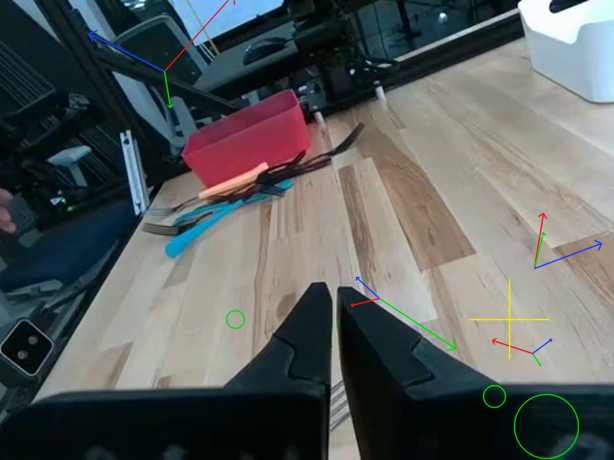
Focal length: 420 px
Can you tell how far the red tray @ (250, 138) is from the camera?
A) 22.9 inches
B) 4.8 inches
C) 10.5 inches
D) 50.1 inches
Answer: A) 22.9 inches
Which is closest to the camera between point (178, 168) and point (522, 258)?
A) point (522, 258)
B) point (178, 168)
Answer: A) point (522, 258)
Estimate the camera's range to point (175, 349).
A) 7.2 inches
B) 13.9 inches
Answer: B) 13.9 inches
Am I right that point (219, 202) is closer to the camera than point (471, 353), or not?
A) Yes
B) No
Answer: B) No
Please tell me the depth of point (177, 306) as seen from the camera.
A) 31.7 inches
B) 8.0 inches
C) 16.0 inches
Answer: C) 16.0 inches
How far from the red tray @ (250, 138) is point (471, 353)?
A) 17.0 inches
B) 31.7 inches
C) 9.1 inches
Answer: A) 17.0 inches
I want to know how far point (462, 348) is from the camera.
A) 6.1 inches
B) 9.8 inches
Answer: B) 9.8 inches
